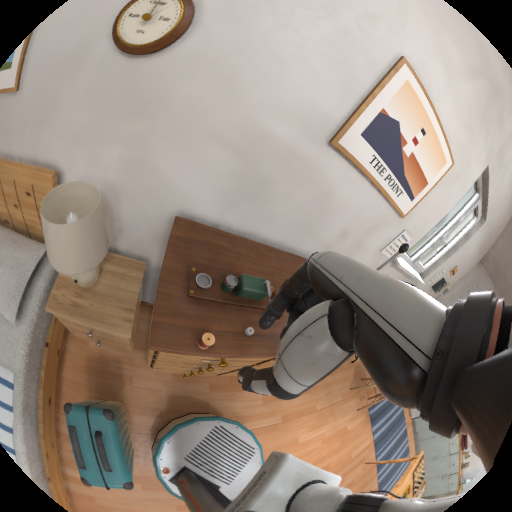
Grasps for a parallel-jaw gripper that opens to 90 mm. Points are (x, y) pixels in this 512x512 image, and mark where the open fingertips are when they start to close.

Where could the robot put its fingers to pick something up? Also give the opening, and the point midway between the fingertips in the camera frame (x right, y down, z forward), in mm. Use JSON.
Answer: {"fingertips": [[197, 333], [211, 350]], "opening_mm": 52, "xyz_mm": [-126, 211, 426]}

